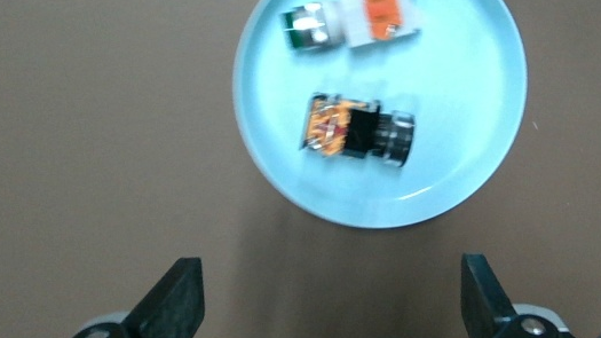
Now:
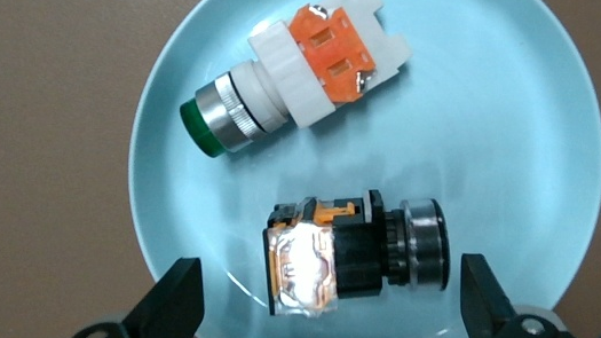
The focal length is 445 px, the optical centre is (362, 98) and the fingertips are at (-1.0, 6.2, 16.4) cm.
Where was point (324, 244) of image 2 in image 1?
[341, 118]
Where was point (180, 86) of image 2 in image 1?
[281, 1]
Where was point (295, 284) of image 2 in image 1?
[318, 136]
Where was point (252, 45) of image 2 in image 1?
out of view
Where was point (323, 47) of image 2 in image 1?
[375, 4]
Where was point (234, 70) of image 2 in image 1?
[323, 2]
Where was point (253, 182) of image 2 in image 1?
[307, 73]
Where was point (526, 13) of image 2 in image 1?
[500, 20]
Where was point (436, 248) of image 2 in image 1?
[405, 141]
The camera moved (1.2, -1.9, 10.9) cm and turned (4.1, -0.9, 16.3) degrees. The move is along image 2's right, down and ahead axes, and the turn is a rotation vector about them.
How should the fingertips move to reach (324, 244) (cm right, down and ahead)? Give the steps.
Match in image 1: (341, 118)
Lens distortion: small
Corrected for the turn = (341, 118) rotated by (-4.1, 0.9, -16.3) degrees = (359, 154)
Disparity in y = 154 − 244 = -90 px
Pixels from centre = 154 − 98 = 56 px
Depth = (focal length × move down − pixels from centre × move ahead) / disparity = (445 × (-1.9) − 56 × 10.9) / (-90) = (-845.5 − 610.4) / (-90) = -1455.9 / (-90) = 16.2 cm
Right of the camera = (x − centre x) × depth / focal length = (324 − 362) × 16.2 / 445 = -1.4 cm
Down from the camera = (y − centre y) × depth / focal length = (244 − 98) × 16.2 / 445 = 5.3 cm
From the fingertips = (right, down, depth) − fingertips = (-1.4, 5.3, 16.2) − (-1.0, 6.2, 16.4) = (-0.4, -0.9, -0.2) cm
Is that point where the fingertips would close? yes
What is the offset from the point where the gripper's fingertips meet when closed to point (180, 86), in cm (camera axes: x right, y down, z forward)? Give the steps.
Match in image 1: (281, 1)
Lens distortion: small
Corrected for the turn = (281, 1) rotated by (-4.1, 0.9, -16.3) degrees = (270, 59)
Disparity in x = 270 − 180 = 90 px
Pixels from centre = 270 − 362 = -92 px
Depth = (focal length × move right − pixels from centre × move ahead) / disparity = (445 × 1.2 − (-92) × 10.9) / 90 = (534 − (-1002.8)) / 90 = 1536.8 / 90 = 17.1 cm
Right of the camera = (x − centre x) × depth / focal length = (180 − 362) × 17.1 / 445 = -7.0 cm
Down from the camera = (y − centre y) × depth / focal length = (86 − 98) × 17.1 / 445 = -0.5 cm
From the fingertips = (right, down, depth) − fingertips = (-7.0, -0.5, 17.1) − (-1.0, 6.2, 16.4) = (-6.0, -6.7, 0.7) cm
Is that point where the fingertips would close? no
